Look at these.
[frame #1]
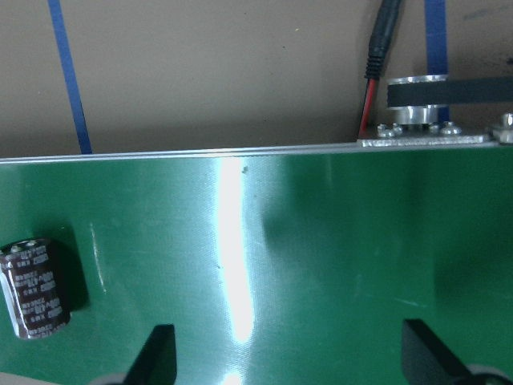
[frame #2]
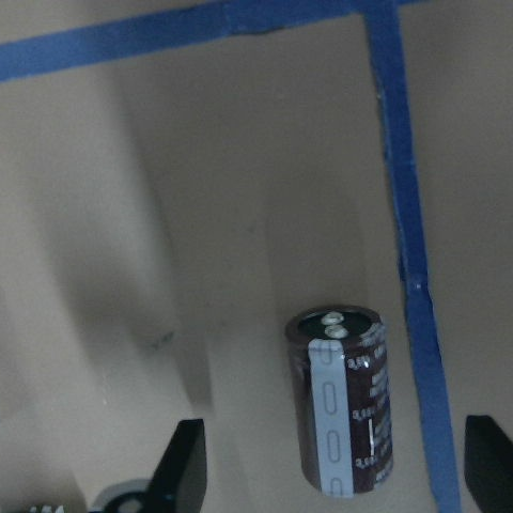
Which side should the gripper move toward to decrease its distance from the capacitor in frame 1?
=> left
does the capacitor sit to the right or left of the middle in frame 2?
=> right
